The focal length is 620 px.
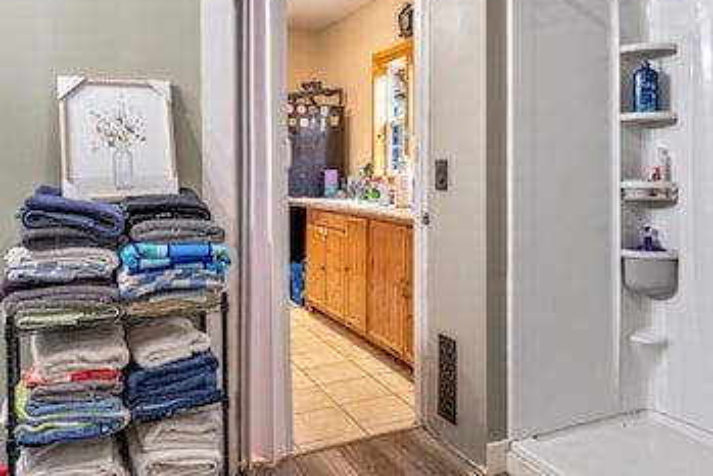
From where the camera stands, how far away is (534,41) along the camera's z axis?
7.70 ft

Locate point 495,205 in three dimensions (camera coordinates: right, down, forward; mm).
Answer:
(546, -131, 2383)

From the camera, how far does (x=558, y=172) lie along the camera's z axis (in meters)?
2.45

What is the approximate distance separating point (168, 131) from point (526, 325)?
1.53 m

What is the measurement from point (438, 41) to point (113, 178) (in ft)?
4.53

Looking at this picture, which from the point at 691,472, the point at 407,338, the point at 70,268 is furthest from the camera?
the point at 407,338

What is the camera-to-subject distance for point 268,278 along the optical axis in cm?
254

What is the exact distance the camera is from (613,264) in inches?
102

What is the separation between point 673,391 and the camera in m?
2.62

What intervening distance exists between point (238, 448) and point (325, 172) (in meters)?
3.21

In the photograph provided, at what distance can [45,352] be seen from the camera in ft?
6.23

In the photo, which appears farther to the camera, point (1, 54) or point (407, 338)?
point (407, 338)

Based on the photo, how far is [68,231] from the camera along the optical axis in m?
1.86

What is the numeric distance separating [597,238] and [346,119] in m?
3.28

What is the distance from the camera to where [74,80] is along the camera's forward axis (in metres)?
2.13

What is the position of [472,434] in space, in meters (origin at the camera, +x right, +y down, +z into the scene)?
(0.47, 0.77, 2.52)

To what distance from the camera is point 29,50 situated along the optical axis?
2107 millimetres

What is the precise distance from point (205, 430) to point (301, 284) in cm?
323

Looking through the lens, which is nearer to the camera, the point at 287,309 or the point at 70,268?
the point at 70,268

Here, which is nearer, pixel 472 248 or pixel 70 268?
pixel 70 268

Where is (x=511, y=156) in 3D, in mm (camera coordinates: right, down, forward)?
(613, -323, 2375)

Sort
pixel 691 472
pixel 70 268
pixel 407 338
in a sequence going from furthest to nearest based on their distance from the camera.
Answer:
pixel 407 338 > pixel 691 472 > pixel 70 268

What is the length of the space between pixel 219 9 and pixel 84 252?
3.31 ft
